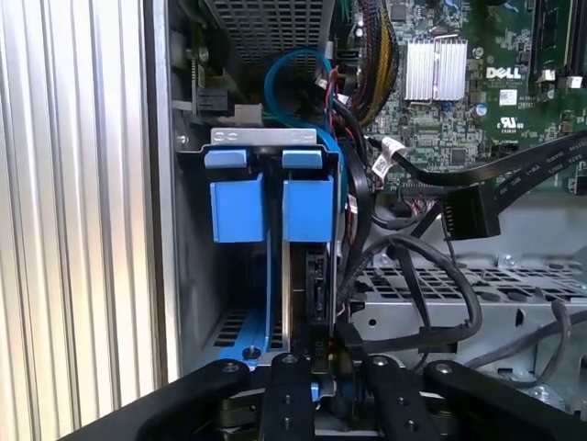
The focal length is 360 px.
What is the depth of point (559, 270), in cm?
29.6
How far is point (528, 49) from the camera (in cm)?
27.0
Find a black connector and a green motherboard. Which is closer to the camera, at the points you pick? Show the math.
Black connector: pixel (470, 209), depth ≈ 9.5 cm
Green motherboard: pixel (508, 112), depth ≈ 27.7 cm
Depths: 9.5 < 27.7
Answer: black connector
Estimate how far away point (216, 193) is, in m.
0.154
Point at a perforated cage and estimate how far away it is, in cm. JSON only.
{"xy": [263, 29], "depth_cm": 17.1}
